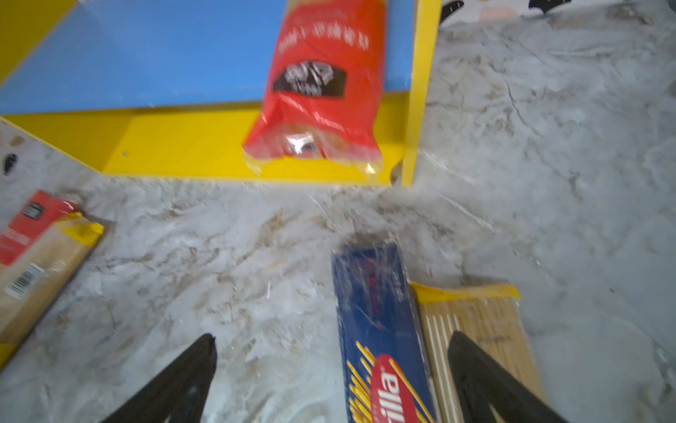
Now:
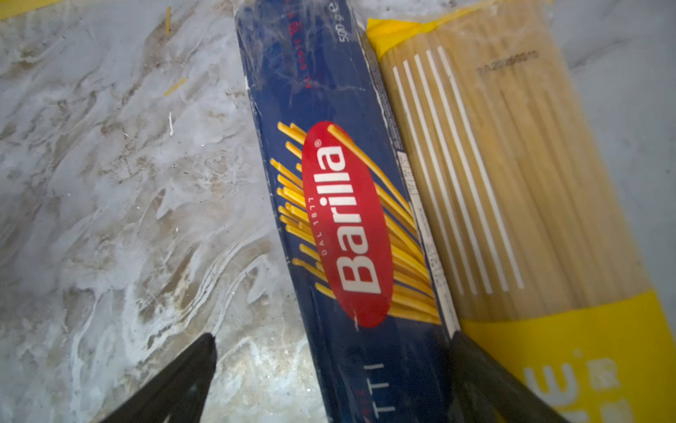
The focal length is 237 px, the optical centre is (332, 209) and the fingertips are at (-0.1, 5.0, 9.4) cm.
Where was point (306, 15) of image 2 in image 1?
[379, 277]
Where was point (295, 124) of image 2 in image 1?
[368, 349]
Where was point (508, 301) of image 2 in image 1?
out of view
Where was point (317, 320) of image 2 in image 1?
out of view
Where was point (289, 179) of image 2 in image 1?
[360, 383]
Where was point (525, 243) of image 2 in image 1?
out of view
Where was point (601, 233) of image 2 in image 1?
out of view
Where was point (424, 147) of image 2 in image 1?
[444, 379]
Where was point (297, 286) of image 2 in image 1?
out of view
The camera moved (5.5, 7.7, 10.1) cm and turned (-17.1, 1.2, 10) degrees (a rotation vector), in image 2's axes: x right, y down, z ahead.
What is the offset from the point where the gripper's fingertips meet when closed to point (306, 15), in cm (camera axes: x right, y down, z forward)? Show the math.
Same point in image 1: (379, 277)
Lens distortion: small, but non-square pixels can throw off triangulation
Estimated depth ~ 12.1 cm
Right of the camera ~ -1.3 cm
Down from the camera ~ -9.3 cm
From the fingertips = (right, down, depth) - fingertips = (-1.3, -9.3, 12.1) - (-0.1, 5.0, 9.4) = (-1.2, -14.3, 2.7) cm
Between the fingers? no
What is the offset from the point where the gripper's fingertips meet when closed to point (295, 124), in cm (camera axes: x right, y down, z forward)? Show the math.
Same point in image 1: (368, 349)
Lens distortion: small, but non-square pixels can throw off triangulation
Estimated depth ~ 11.3 cm
Right of the camera ~ -1.8 cm
Down from the camera ~ -3.8 cm
From the fingertips = (right, down, depth) - fingertips = (-1.8, -3.8, 11.3) - (-0.1, 5.0, 9.4) = (-1.7, -8.8, 1.9) cm
Between the fingers? no
